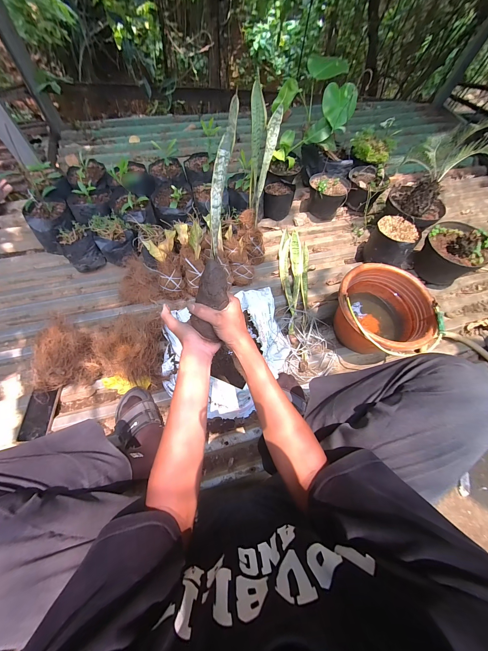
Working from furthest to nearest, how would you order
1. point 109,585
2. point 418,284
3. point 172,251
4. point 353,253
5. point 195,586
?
point 353,253 > point 172,251 > point 418,284 > point 195,586 > point 109,585

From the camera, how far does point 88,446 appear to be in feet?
1.43

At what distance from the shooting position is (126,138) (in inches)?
50.62

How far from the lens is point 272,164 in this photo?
1.05m

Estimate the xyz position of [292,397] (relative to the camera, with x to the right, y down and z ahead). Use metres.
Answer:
(0.137, 0.201, 0.692)

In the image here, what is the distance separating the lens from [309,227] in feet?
3.55

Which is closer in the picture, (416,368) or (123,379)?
(416,368)

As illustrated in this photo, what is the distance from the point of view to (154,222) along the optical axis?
0.92 m

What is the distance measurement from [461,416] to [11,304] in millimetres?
1240

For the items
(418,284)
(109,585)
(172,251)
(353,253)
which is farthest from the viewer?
(353,253)

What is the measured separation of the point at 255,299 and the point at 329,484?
0.59 m

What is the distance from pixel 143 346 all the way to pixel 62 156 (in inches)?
44.77

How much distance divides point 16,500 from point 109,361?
436 millimetres

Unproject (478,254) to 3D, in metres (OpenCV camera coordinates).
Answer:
(0.831, -0.251, 0.869)

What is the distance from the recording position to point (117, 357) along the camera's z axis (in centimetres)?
69.2

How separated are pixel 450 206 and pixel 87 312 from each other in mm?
1756

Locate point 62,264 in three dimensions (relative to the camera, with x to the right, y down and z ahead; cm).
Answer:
(-70.3, -23.9, 94.4)

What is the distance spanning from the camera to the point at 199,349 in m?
0.44

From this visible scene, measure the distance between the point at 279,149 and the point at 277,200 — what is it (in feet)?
0.63

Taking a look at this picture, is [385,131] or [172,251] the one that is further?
[385,131]

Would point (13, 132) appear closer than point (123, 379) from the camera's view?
No

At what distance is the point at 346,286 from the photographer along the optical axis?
2.392 ft

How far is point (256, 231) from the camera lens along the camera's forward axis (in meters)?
0.84
